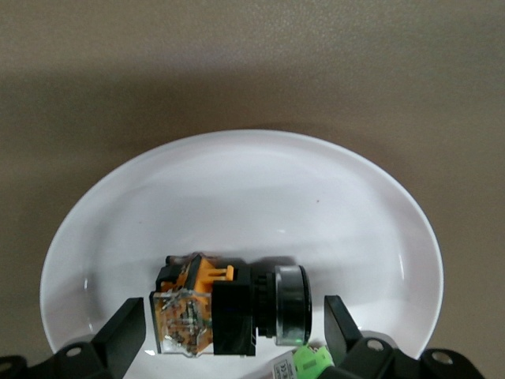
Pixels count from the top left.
The white plate at (252,198) right of the gripper? Yes or no? Yes.
Depth of the white plate at (252,198) from the viewer, in centimetres? Answer in a sentence. Its depth is about 13.8 centimeters.
Does the orange switch at (229,305) lie closer than 2.6 centimeters to the tips of the claw? Yes or no? No.
State the up/down offset of the white plate at (252,198) from the gripper's pointing line in the gripper frame. Give it in centimetres. Tell me briefly. Estimate: 5.9 centimeters up.
